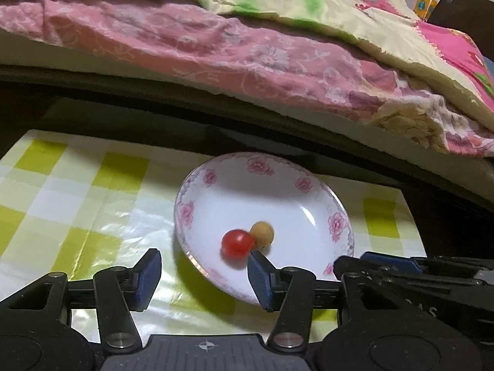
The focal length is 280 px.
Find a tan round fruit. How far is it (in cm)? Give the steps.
Pixel: (262, 231)
Endpoints: (257, 222), (267, 246)
Span in the image = √((267 − 257)² + (246 − 222)²) = 26 px
Physical span ≈ 2.5 cm
Depth = focal length × physical span ÷ span in the image = 280 × 2.5 ÷ 26 = 26.9 cm
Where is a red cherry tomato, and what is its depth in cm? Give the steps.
Pixel: (237, 242)
Endpoints: (221, 244), (254, 244)
Span in the image = 254 − 221 = 33 px
Physical span ≈ 3.0 cm
Depth = focal length × physical span ÷ span in the image = 280 × 3.0 ÷ 33 = 25.5 cm
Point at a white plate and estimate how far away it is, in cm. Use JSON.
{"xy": [243, 188], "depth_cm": 31.9}
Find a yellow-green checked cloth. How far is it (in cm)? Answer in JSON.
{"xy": [77, 206], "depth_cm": 27.4}
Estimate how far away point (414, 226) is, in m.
0.324
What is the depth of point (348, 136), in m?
0.311
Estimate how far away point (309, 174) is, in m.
0.315
